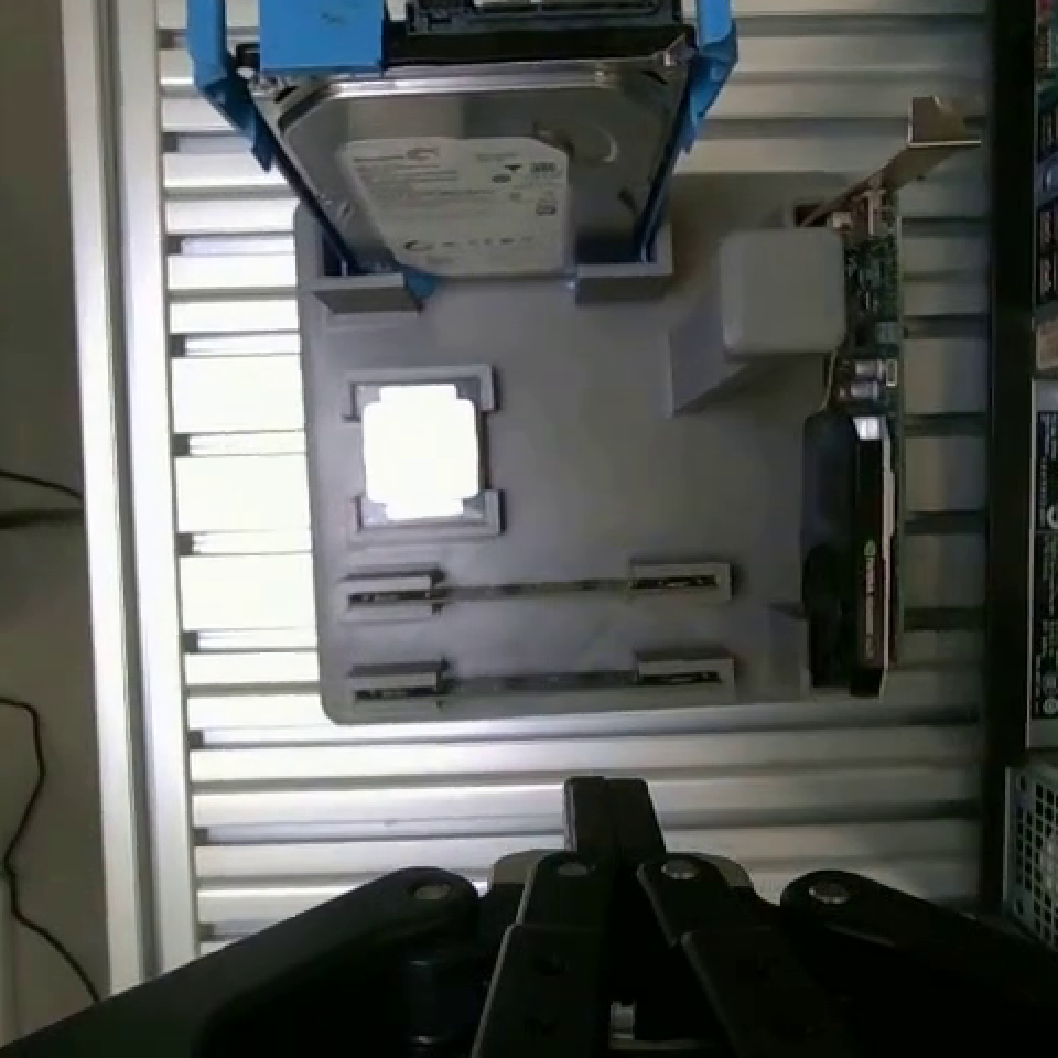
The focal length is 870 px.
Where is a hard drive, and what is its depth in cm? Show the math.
Location: (479, 166)
Edges: (311, 187), (668, 151)
Apparent size = sqrt((668 - 311)^2 + (187 - 151)^2) = 359 px
True size ≈ 9.9 cm
Distance = focal length * true size / apparent size = 870 * 9.9 / 359 = 24.0 cm
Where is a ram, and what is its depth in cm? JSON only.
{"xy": [543, 682], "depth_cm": 34.2}
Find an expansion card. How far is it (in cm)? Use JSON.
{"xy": [856, 508], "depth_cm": 26.9}
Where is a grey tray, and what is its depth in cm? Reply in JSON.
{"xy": [587, 488], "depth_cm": 33.9}
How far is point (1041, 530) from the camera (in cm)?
33.0
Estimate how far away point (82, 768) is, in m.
1.242
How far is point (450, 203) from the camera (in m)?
0.257
